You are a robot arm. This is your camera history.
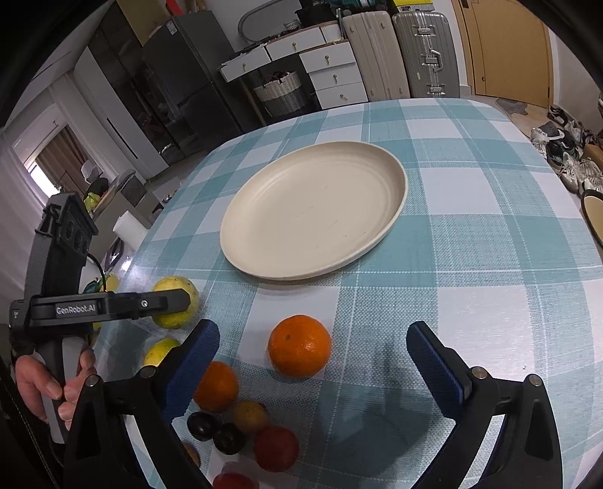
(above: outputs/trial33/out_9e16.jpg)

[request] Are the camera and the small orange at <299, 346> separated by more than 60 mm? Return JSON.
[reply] {"result": true}
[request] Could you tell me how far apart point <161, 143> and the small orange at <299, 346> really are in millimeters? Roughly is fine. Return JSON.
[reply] {"result_mm": 2853}
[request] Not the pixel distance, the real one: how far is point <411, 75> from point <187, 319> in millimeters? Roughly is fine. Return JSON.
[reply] {"result_mm": 1604}
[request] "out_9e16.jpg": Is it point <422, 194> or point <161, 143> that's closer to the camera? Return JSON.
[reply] {"result": "point <422, 194>"}
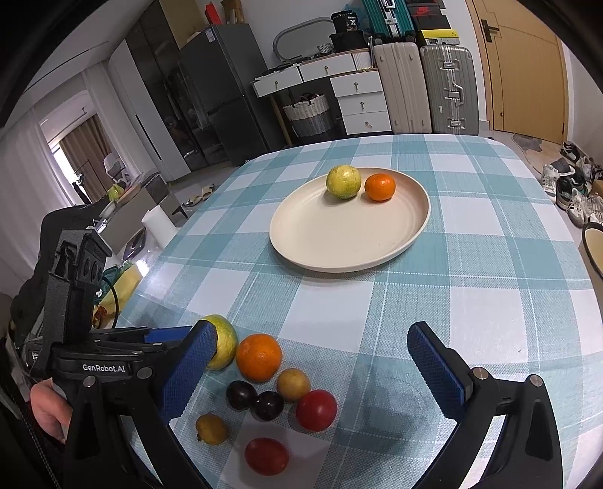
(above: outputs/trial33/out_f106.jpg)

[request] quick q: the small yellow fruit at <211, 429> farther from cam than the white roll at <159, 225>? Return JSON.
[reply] {"result": false}
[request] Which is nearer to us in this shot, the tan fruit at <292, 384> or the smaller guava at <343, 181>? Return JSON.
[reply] {"result": "tan fruit"}
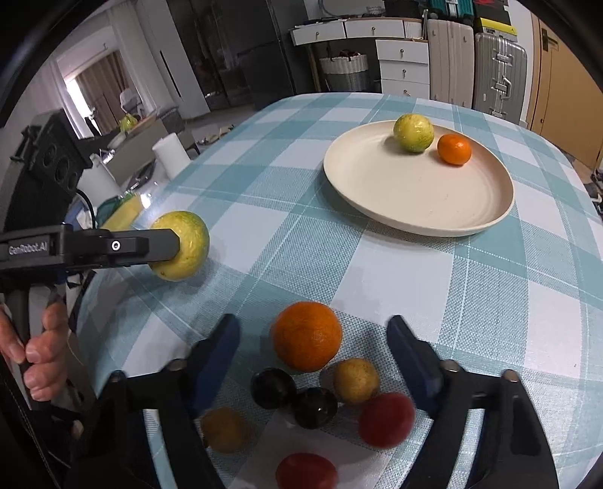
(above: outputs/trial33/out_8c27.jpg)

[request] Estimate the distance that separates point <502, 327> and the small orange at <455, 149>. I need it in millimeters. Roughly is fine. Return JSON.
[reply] {"result_mm": 178}
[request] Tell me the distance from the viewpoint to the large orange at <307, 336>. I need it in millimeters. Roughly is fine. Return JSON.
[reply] {"result_mm": 113}
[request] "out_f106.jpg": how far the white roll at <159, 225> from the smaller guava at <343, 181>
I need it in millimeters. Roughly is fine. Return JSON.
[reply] {"result_mm": 525}
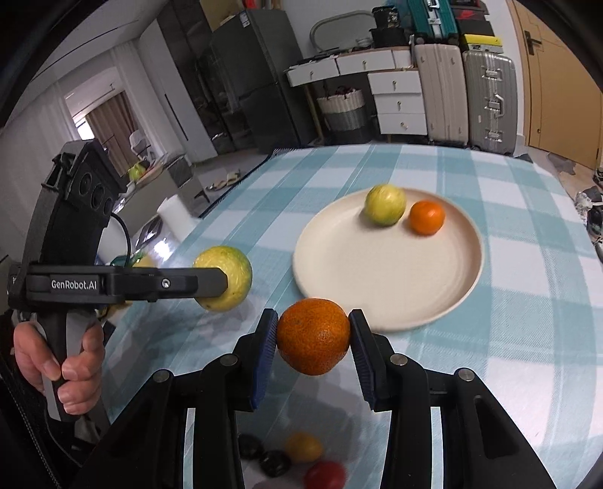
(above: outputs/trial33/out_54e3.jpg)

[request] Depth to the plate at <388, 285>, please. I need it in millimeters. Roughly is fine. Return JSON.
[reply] {"result_mm": 210}
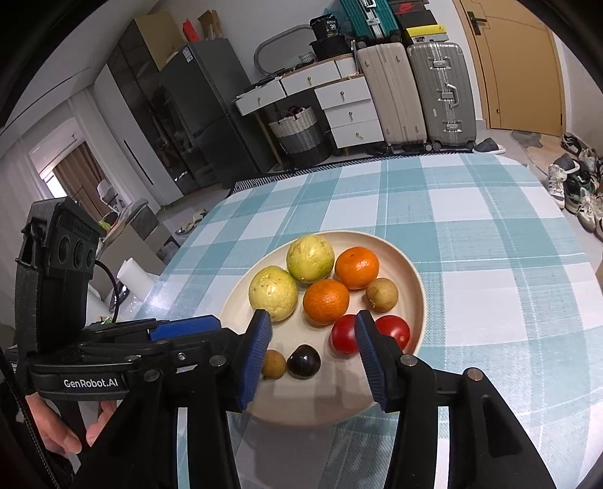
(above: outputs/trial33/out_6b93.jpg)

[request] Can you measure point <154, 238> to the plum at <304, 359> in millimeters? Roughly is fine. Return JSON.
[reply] {"result_mm": 1630}
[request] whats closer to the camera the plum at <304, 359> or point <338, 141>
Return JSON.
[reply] {"result": "plum at <304, 359>"}
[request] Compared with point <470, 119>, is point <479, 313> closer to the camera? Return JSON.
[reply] {"result": true}
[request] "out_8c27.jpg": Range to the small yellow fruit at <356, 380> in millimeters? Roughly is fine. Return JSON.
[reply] {"result_mm": 103}
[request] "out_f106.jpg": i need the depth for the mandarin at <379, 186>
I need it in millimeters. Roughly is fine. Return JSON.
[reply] {"result_mm": 267}
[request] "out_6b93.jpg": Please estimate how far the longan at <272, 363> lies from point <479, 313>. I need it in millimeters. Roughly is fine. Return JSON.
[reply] {"result_mm": 176}
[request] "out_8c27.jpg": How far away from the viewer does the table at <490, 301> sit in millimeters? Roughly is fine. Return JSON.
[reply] {"result_mm": 127}
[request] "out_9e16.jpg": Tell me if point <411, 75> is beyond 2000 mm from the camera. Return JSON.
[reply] {"result": false}
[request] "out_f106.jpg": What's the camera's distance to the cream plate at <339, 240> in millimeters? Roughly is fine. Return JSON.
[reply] {"result_mm": 262}
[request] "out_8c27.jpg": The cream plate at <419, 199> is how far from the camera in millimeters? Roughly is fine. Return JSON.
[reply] {"result_mm": 188}
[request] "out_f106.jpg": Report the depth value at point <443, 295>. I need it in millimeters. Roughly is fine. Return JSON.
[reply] {"result_mm": 179}
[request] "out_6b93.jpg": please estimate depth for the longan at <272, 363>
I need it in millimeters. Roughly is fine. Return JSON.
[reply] {"result_mm": 169}
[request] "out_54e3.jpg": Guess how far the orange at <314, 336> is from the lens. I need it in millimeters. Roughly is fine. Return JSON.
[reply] {"result_mm": 105}
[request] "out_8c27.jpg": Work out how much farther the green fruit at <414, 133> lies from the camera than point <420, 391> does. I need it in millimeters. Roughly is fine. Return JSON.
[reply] {"result_mm": 131}
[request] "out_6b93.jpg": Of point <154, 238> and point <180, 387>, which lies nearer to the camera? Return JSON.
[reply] {"result": "point <180, 387>"}
